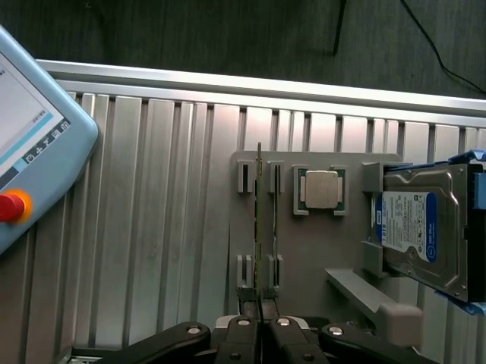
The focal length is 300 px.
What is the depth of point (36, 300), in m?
0.349
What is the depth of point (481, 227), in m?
0.214
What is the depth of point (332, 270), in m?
0.358
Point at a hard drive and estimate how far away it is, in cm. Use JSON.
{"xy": [429, 218], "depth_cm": 25.1}
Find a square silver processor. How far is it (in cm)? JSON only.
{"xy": [323, 183], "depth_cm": 34.5}
